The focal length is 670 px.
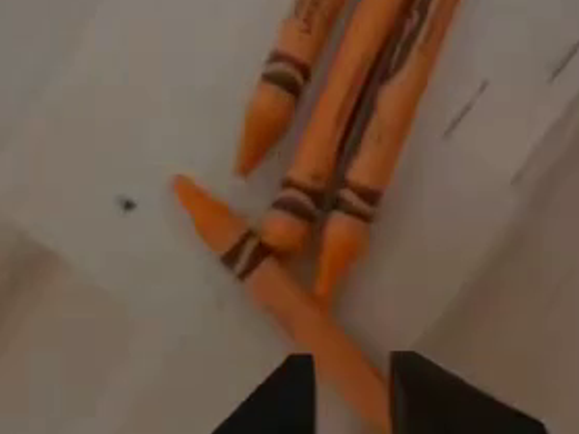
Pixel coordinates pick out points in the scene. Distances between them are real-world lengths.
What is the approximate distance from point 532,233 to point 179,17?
0.277 ft

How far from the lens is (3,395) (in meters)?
0.139

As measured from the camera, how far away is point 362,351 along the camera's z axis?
136mm

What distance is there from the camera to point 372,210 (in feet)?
0.437

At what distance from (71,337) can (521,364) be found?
9.5cm

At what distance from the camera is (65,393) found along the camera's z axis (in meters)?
0.139

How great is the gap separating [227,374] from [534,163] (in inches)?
3.04

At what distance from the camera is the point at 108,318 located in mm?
139

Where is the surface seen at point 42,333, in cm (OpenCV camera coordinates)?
(-5.1, 2.4, 13.9)

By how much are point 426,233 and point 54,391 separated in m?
0.084

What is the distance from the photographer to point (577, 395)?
13.9cm

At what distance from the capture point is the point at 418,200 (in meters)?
0.139

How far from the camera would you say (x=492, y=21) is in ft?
0.453

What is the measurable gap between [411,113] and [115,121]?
0.060 meters

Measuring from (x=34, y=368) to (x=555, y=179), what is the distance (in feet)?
0.377

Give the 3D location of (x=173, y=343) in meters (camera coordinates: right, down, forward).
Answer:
(-0.024, 0.026, 0.139)

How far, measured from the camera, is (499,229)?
0.139 meters

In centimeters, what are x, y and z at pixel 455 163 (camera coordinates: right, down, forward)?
(3.4, -1.1, 13.9)
